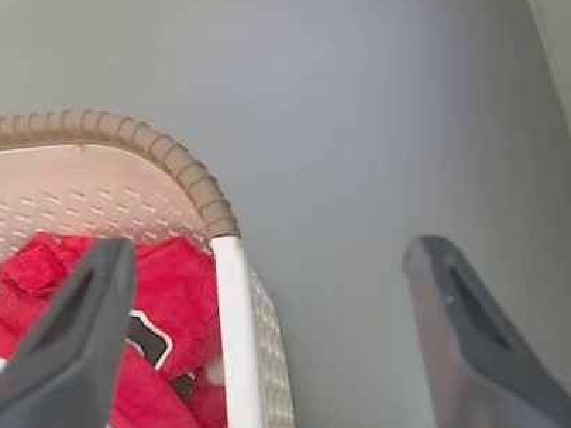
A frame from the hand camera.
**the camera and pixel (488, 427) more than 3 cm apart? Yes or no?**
yes

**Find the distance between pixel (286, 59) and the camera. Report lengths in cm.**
Pixel (286, 59) is at a depth of 37.8 cm.

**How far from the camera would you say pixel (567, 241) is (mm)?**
Along the camera's viewing axis, pixel (567, 241) is 310 mm out.

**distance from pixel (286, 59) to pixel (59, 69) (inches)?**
Measured in 3D, the distance from pixel (286, 59) to pixel (59, 69) is 5.7 in.

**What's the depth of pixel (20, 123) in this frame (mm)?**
The distance between the lens and pixel (20, 123) is 245 mm.

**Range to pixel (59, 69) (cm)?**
Measured from the camera, pixel (59, 69) is 41.8 cm away.

